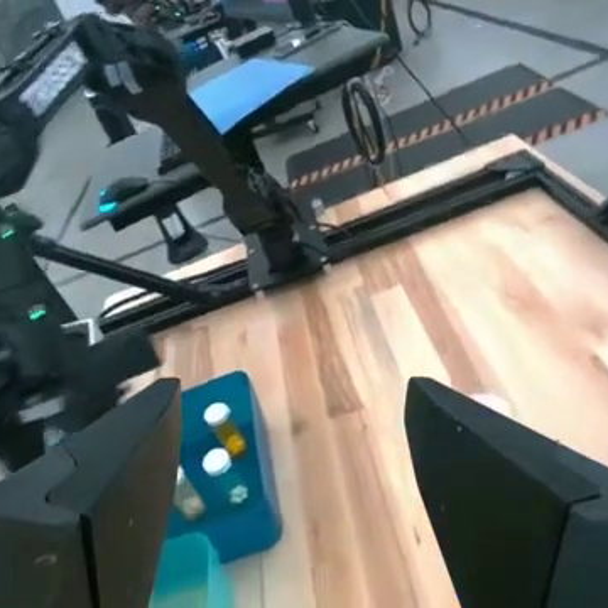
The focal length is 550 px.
Is the separation between the white cap seen at (218, 458) and the tool tip below 0.2 m?
Answer: no
